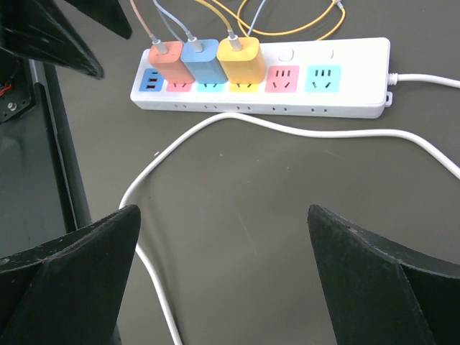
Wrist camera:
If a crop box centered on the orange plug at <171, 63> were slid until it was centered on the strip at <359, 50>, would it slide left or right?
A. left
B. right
B.
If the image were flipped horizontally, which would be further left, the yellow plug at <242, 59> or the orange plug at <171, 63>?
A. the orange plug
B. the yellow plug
B.
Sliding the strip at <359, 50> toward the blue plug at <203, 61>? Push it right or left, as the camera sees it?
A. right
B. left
B.
